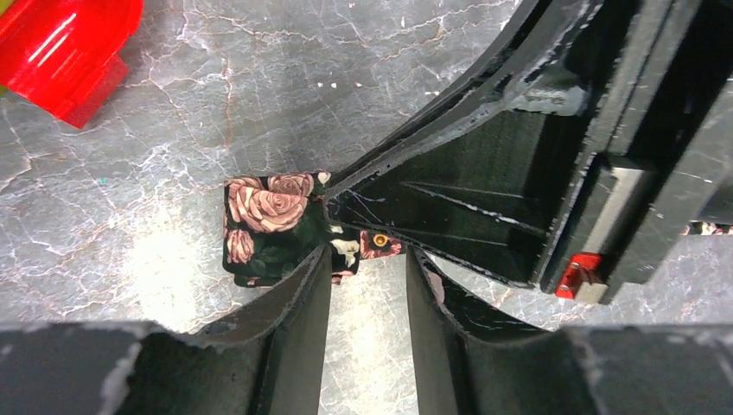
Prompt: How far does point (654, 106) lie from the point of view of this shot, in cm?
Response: about 8.1 cm

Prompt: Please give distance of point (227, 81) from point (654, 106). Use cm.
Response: about 16.6 cm

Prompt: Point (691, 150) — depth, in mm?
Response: about 78 mm

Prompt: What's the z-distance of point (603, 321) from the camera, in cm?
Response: about 26.0 cm

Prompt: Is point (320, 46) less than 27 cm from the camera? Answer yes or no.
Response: yes

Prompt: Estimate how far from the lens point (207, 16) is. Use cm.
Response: about 17.4 cm

